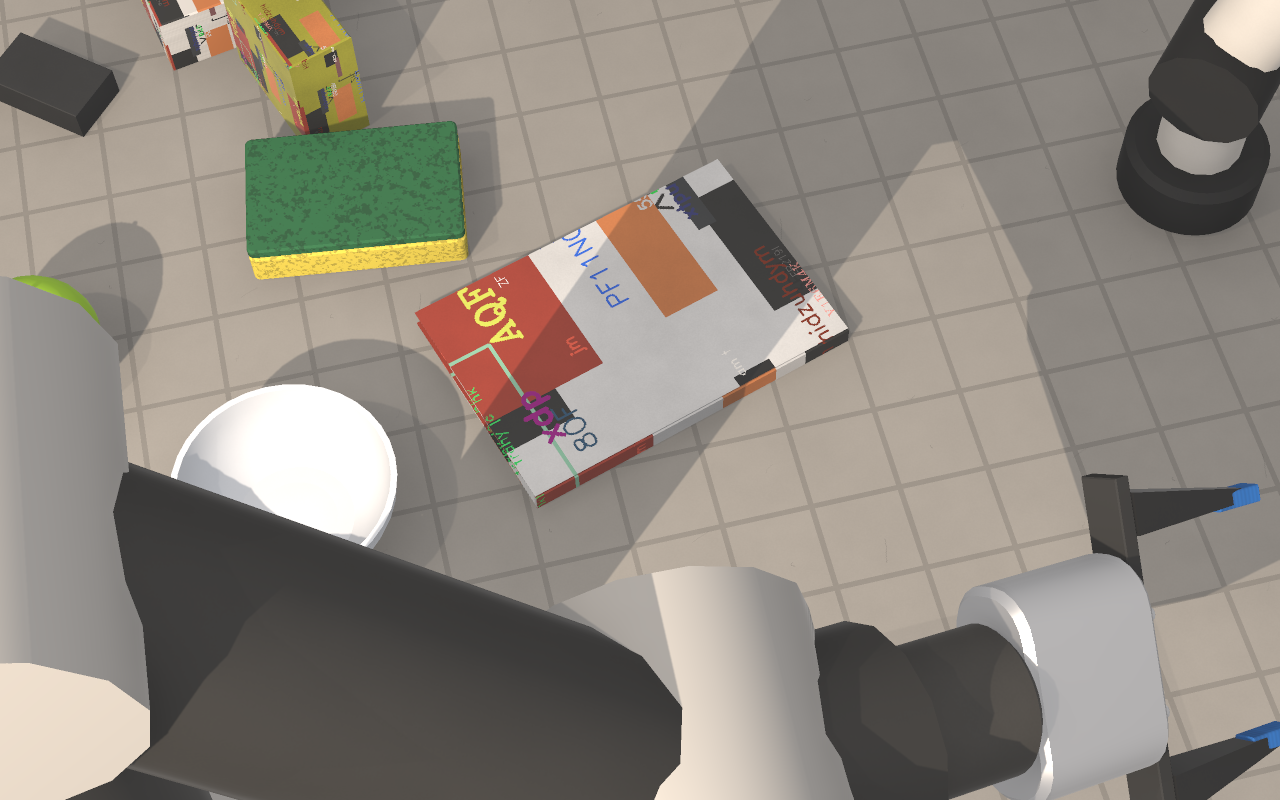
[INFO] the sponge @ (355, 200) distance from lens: 108.7 centimetres
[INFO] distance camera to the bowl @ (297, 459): 103.7 centimetres
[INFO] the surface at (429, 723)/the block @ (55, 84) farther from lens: the block @ (55, 84)
